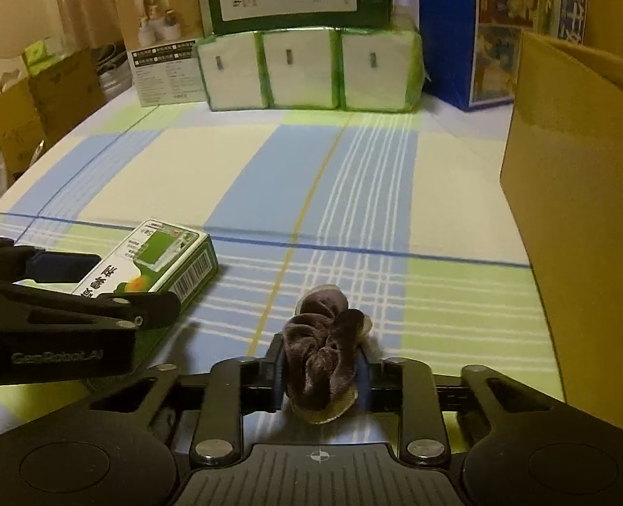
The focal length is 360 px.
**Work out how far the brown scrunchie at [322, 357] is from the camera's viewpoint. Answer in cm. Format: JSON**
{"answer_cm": 12.2}

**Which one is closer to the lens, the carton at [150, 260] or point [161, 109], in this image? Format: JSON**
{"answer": "carton at [150, 260]"}

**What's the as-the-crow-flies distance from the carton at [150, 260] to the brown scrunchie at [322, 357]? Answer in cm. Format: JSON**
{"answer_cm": 12.4}

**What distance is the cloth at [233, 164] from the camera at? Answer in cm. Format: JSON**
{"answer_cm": 32.0}

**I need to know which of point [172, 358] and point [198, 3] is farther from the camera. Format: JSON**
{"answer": "point [198, 3]"}

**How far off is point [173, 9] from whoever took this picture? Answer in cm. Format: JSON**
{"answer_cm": 35.9}

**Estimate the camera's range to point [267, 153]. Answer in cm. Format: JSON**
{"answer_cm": 33.1}

